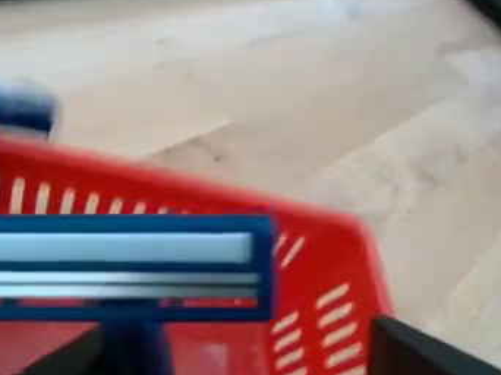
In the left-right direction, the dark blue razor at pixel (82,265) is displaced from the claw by 2.9cm left.
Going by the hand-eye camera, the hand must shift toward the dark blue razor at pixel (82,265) up.
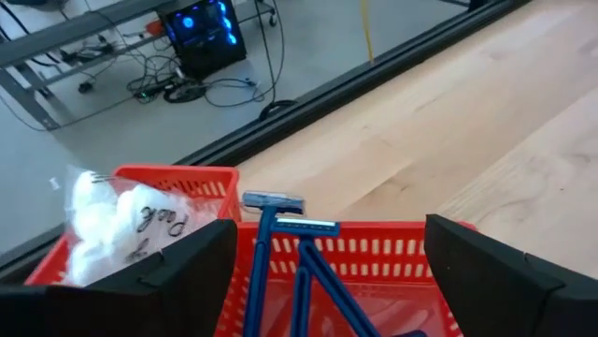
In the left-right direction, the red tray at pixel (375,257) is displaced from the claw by 3.6cm right.
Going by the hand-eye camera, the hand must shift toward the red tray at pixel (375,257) down.
